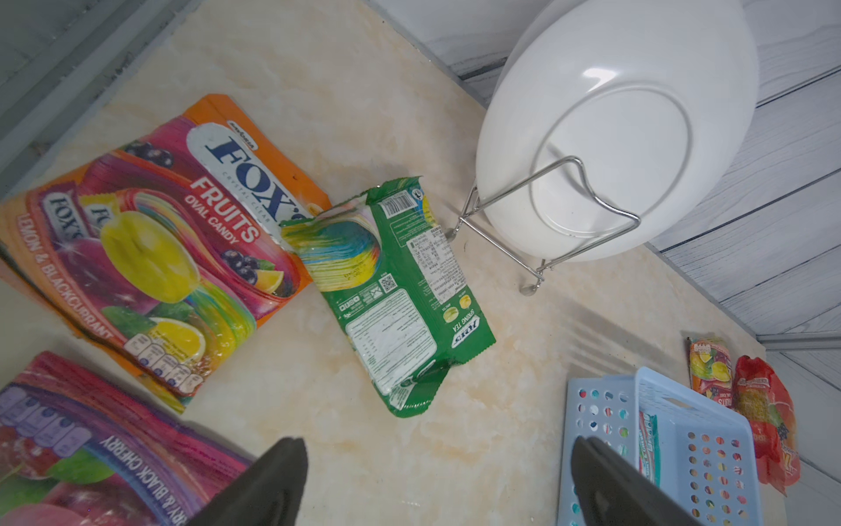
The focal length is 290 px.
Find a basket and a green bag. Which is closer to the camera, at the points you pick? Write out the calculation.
Basket: pixel (708, 463), depth ≈ 37.6 cm
Green bag: pixel (375, 253), depth ≈ 24.1 cm
Depths: 24.1 < 37.6
Closer: green bag
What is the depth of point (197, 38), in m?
0.225
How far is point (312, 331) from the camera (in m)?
0.225
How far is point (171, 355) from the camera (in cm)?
16.5
